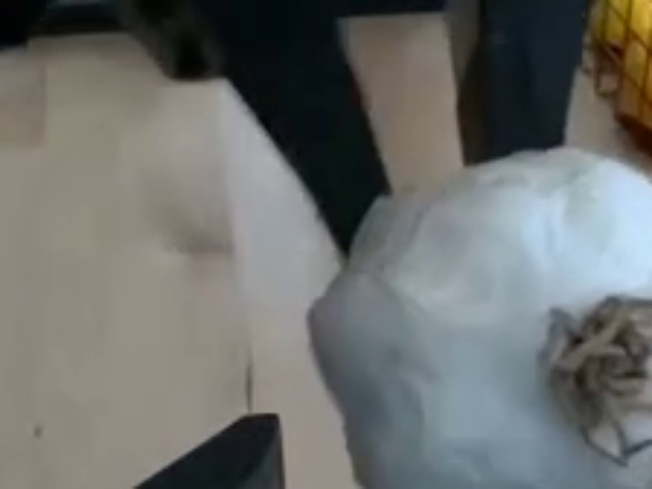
does the spot at pixel (39, 103) exceed 400 millimetres in distance from the camera
Return JSON.
=> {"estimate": true}
Determine whether the spot at pixel (327, 406) is positioned at a distance of less than 220 millimetres from the camera. Return JSON.
=> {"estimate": false}
What distance is the spot at pixel (301, 321) from the camera at, in mm? Return JSON.
=> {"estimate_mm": 433}
